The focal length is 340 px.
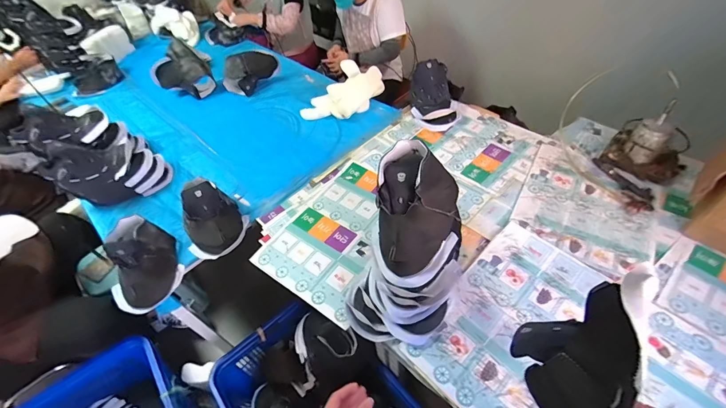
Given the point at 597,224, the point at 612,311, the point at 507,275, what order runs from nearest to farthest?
1. the point at 612,311
2. the point at 507,275
3. the point at 597,224

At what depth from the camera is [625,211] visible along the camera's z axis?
111.2cm

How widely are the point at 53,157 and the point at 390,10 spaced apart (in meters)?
1.593

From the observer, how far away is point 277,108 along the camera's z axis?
165.0cm

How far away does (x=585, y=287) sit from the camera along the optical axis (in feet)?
3.043

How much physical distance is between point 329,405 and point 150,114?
1.706 m

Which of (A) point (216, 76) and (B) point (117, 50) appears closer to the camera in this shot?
(A) point (216, 76)

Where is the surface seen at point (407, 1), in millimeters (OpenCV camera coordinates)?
(257, -1181, 1957)

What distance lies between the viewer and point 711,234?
99.2 centimetres

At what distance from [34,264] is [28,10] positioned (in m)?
1.419

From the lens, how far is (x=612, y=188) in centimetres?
117.8

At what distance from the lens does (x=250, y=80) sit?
1710 millimetres

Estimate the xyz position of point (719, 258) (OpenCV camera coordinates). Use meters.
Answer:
(1.055, 0.161, 0.997)

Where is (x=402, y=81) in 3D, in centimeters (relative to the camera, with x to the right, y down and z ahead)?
(24.8, -76.5, 210.4)

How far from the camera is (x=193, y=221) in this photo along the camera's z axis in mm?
1086

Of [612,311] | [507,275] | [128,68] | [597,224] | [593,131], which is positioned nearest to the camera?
[612,311]

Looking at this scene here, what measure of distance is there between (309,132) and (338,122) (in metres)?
0.139

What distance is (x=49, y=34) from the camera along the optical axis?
1873mm

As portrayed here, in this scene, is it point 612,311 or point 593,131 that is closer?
point 612,311

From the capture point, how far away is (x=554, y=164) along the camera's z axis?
1269mm

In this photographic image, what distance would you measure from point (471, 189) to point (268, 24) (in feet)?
5.692

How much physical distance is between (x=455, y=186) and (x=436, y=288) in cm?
23.5

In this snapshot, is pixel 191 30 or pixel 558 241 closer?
pixel 558 241
